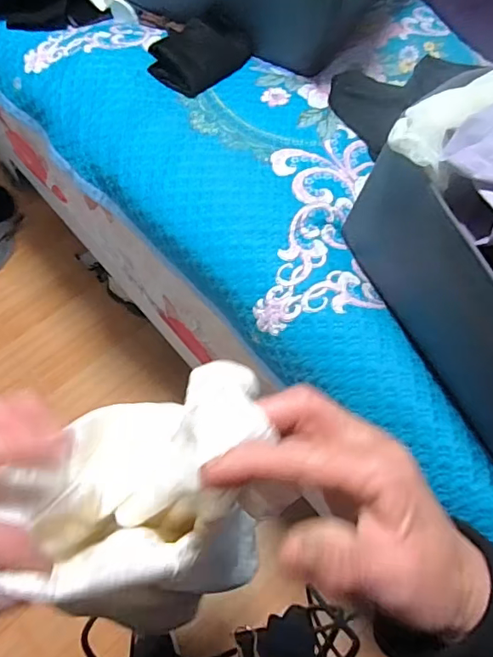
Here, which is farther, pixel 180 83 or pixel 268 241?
pixel 180 83

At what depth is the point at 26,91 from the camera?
2.515 ft

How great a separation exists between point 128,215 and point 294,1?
0.398 meters

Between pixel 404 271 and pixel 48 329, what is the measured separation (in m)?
1.059

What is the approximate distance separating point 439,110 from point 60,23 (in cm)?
65.5

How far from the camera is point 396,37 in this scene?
0.802 m

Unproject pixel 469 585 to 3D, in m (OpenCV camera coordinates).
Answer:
(0.089, 0.103, 0.218)

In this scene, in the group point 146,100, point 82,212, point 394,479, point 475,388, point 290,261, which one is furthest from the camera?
point 82,212

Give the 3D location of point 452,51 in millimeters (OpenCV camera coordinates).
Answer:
(320, -434, 788)

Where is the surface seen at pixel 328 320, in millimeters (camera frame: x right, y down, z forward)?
(97, -11, 616)

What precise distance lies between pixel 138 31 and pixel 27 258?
852 millimetres

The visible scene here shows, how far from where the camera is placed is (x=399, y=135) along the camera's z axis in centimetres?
49.0

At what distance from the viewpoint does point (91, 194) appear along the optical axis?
0.769 meters

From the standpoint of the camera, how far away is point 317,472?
20.7 centimetres

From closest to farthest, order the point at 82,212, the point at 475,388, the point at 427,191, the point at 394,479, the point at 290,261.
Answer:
the point at 394,479, the point at 427,191, the point at 475,388, the point at 290,261, the point at 82,212

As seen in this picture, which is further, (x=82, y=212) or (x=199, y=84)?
(x=82, y=212)

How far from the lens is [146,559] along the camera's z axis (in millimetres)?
214

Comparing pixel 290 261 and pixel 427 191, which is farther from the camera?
pixel 290 261

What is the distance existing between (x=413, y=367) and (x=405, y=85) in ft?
1.452

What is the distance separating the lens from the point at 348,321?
24.00 inches

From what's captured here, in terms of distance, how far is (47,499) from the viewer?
20.4 cm

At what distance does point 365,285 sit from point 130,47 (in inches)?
20.80

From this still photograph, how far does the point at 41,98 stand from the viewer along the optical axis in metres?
0.756
